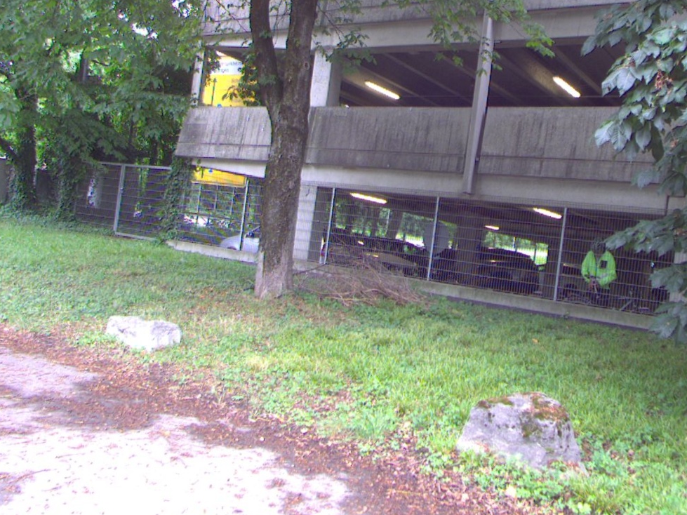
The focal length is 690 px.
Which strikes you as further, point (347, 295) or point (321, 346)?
point (347, 295)

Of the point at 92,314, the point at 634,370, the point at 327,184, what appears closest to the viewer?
the point at 634,370

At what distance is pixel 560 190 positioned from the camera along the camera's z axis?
453 inches

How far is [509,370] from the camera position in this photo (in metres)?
6.12

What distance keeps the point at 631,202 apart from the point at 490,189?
255cm

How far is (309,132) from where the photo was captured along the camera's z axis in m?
9.11

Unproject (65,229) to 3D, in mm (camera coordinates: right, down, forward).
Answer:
(-7138, -717, 18890)

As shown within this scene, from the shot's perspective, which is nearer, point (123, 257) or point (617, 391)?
point (617, 391)

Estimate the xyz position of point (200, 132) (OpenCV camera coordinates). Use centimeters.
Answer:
(-337, -287, 1699)

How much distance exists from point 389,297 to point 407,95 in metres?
12.2

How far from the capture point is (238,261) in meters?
15.7

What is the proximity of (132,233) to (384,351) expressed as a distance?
15.4 meters

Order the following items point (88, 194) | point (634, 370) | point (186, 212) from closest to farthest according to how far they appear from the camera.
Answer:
1. point (634, 370)
2. point (186, 212)
3. point (88, 194)

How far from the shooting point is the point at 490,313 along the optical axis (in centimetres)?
1070

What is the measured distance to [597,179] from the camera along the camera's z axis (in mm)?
10890

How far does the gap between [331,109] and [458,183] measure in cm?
345

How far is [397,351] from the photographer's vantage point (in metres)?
6.72

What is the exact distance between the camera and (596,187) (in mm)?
11090

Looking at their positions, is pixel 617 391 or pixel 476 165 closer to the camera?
pixel 617 391

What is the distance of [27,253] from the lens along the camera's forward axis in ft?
39.5

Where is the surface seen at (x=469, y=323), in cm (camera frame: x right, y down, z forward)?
(154, 78, 836)

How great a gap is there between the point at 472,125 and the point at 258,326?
6.36 metres

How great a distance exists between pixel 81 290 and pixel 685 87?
25.4 ft
